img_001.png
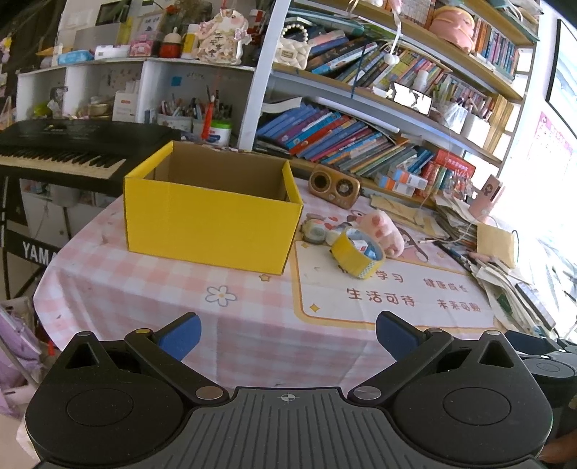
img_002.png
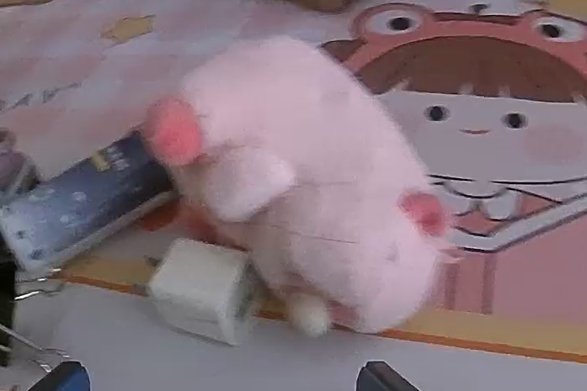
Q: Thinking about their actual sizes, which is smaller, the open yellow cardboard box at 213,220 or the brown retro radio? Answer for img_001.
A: The brown retro radio
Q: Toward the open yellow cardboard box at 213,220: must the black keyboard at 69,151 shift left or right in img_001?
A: Right
